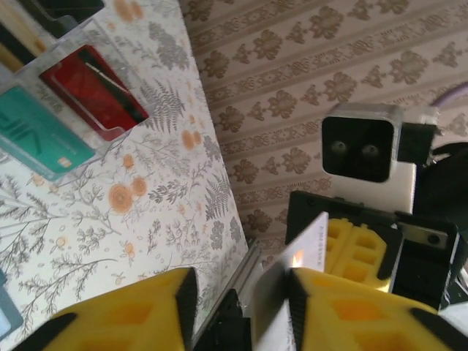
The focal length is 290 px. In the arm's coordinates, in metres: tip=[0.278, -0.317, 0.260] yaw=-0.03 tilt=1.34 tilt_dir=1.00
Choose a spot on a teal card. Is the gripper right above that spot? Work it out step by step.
Teal card: pixel (40, 132)
Going straight down, the gripper lands at: (241, 280)
Error right in the picture: about 0.011 m, after correcting for the viewing angle (in raw pixels, the point is left of the landing spot)
Error up in the picture: about 0.144 m
Picture right, in the arm's axes = (cos(yaw), sin(yaw)) = (cos(-0.03), sin(-0.03)) = (1.000, -0.030)
Picture up, in the arm's axes = (-sin(yaw), cos(yaw)) = (0.030, 1.000)
Move = error right * picture right + error up * picture up = 0.011 * (1.000, -0.030) + 0.144 * (0.030, 1.000) = (0.015, 0.144) m
New position = tip + move = (0.278, -0.317) + (0.015, 0.144) = (0.293, -0.173) m
Distance to move = sqrt(0.015^2 + 0.144^2) = 0.145 m
Lined up (within 0.02 m)? 0.145 >= 0.02, so no
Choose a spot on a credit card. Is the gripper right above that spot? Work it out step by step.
Credit card: pixel (296, 260)
Going straight down, the gripper lands at: (241, 280)
Error right in the picture: about 0.005 m
Error up in the picture: about 0.005 m
Picture right, in the arm's axes = (cos(yaw), sin(yaw)) = (cos(-0.03), sin(-0.03)) = (1.000, -0.030)
Picture up, in the arm's axes = (-sin(yaw), cos(yaw)) = (0.030, 1.000)
Move = error right * picture right + error up * picture up = 0.005 * (1.000, -0.030) + 0.005 * (0.030, 1.000) = (0.005, 0.005) m
New position = tip + move = (0.278, -0.317) + (0.005, 0.005) = (0.283, -0.312) m
Distance to move = sqrt(0.005^2 + 0.005^2) = 0.007 m
Lined up (within 0.02 m)? 0.007 < 0.02, so yes
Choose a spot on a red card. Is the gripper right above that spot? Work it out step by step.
Red card: pixel (91, 91)
Going straight down, the gripper lands at: (241, 280)
Error right in the picture: about 0.021 m, after correcting for the viewing angle (in raw pixels, the point is left of the landing spot)
Error up in the picture: about 0.188 m
Picture right, in the arm's axes = (cos(yaw), sin(yaw)) = (cos(-0.03), sin(-0.03)) = (1.000, -0.030)
Picture up, in the arm's axes = (-sin(yaw), cos(yaw)) = (0.030, 1.000)
Move = error right * picture right + error up * picture up = 0.021 * (1.000, -0.030) + 0.188 * (0.030, 1.000) = (0.027, 0.187) m
New position = tip + move = (0.278, -0.317) + (0.027, 0.187) = (0.305, -0.130) m
Distance to move = sqrt(0.027^2 + 0.187^2) = 0.189 m
Lined up (within 0.02 m)? 0.189 >= 0.02, so no
